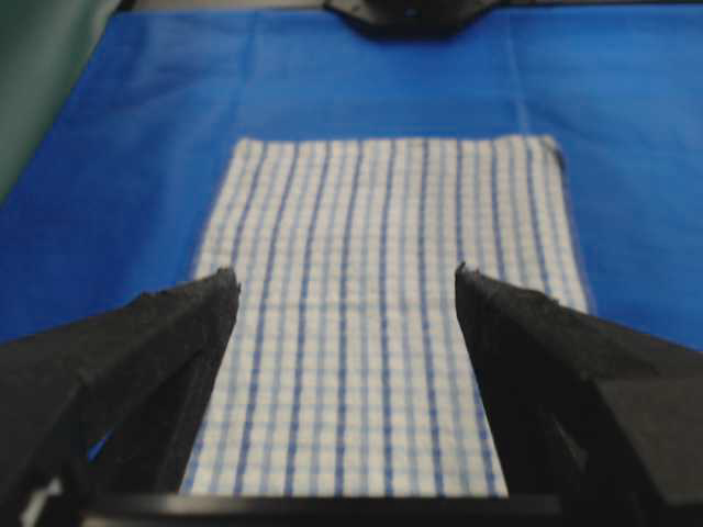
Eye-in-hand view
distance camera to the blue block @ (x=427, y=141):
Not in frame.
more distant: the towel @ (x=385, y=309) or the surface at (x=478, y=482):
The towel @ (x=385, y=309).
the surface at (x=414, y=448) z-depth:
37.7 centimeters.
measured distance the surface at (x=258, y=436) to the blue cover @ (x=144, y=165):
28.5 centimeters.
the surface at (x=151, y=43) depth value:
72.9 centimeters.
